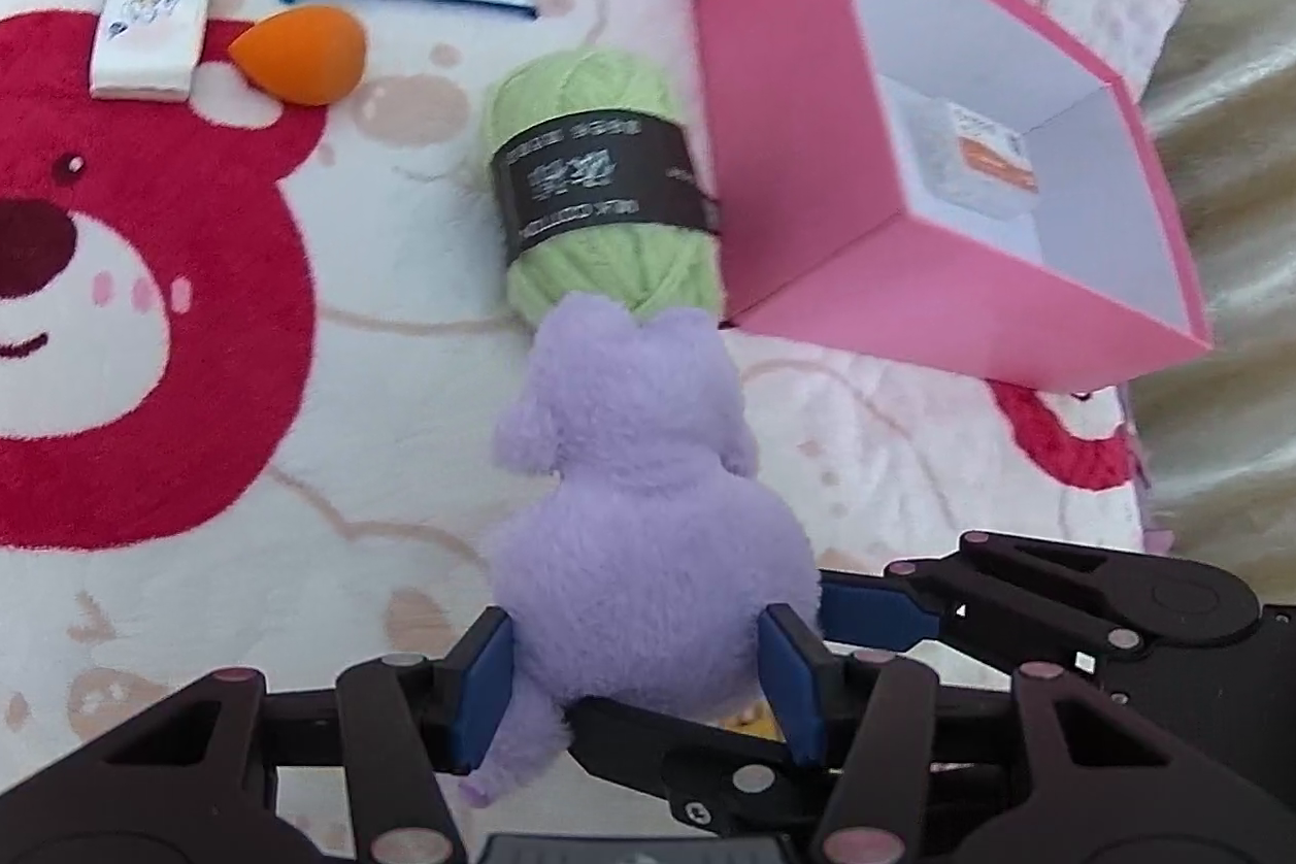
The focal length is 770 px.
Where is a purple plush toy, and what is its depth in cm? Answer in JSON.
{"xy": [634, 585], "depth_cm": 14.9}
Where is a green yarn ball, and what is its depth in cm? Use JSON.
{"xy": [652, 268], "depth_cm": 24.2}
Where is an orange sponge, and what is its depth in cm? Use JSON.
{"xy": [307, 54], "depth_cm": 23.6}
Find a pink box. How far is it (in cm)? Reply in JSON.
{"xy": [840, 22], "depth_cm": 25.4}
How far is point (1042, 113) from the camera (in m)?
0.447
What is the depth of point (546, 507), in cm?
15.9
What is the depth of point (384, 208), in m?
0.264
